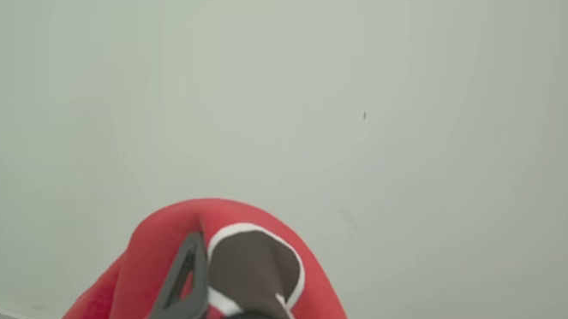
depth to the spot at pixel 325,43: 0.645 m
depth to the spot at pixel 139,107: 0.686 m
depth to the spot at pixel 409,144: 0.656 m
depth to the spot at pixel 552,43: 0.617 m
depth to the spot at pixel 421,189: 0.665 m
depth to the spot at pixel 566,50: 0.616 m
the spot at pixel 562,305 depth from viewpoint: 0.671 m
